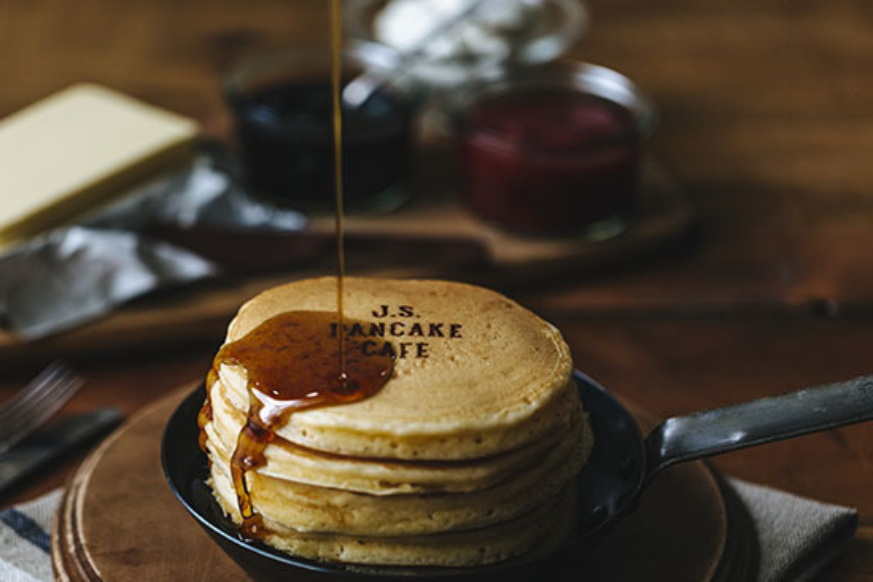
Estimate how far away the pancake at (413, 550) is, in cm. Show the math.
Edge pixels: (258, 543), (575, 499)
Real size ≈ 10.0 cm
Apparent size = √((575 − 258)² + (543 − 499)²) = 320 px
Focal length ≈ 2550 px
Distance from the camera = focal length × real size / apparent size = 2550 × 10.0 / 320 = 79.7 cm
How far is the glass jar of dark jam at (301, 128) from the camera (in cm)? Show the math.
Edge pixels: (226, 105), (415, 105)
Real size ≈ 8.0 cm
Apparent size = 415 − 226 = 189 px
Distance from the camera = focal length × real size / apparent size = 2550 × 8.0 / 189 = 107.9 cm
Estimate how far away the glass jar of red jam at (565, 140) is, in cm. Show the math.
Edge pixels: (454, 124), (651, 124)
Real size ≈ 8.2 cm
Apparent size = 651 − 454 = 197 px
Distance from the camera = focal length × real size / apparent size = 2550 × 8.2 / 197 = 106.1 cm
